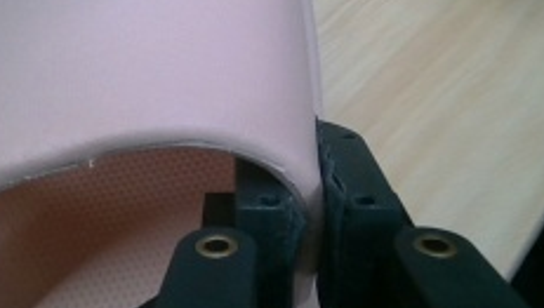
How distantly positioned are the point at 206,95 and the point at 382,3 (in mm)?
167

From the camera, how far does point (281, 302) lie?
0.266ft

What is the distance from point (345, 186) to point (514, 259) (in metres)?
0.147

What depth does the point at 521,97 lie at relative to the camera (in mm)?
230

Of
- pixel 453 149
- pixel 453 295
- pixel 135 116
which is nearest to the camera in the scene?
pixel 453 295

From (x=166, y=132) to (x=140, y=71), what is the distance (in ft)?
0.049

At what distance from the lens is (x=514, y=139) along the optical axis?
22.1cm

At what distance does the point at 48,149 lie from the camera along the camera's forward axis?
84 millimetres

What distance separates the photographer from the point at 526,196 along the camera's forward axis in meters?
0.212

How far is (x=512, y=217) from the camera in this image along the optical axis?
208 mm

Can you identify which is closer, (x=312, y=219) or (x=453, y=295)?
(x=453, y=295)

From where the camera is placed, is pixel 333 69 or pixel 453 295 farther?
pixel 333 69

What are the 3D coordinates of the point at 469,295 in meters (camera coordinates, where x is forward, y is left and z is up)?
(0.063, -0.024, -0.017)

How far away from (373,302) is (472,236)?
0.134 m

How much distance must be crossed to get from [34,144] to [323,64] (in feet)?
0.489

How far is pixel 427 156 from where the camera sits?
0.210 meters

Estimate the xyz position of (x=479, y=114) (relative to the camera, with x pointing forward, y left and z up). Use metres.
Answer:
(0.222, -0.088, 0.017)

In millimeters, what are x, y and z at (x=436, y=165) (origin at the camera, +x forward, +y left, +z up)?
(209, -65, -4)

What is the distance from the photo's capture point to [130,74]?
0.091 metres

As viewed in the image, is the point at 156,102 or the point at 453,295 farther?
the point at 156,102

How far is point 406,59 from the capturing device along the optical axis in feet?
0.738

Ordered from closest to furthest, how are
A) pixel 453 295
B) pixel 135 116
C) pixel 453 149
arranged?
pixel 453 295 → pixel 135 116 → pixel 453 149

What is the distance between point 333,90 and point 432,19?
0.210ft
